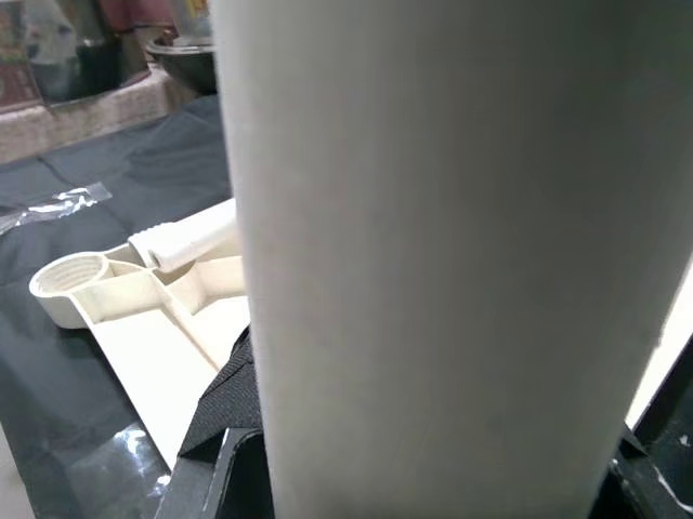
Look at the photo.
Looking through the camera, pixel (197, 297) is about 36.0 centimetres away.
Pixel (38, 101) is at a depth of 92.7 centimetres.
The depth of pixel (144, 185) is 57.0 centimetres.
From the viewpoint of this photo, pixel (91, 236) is 46.5 centimetres away.
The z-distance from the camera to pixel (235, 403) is 6.8 centimetres.
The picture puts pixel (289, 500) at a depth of 6.4 centimetres.
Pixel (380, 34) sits 3.9 centimetres from the camera.
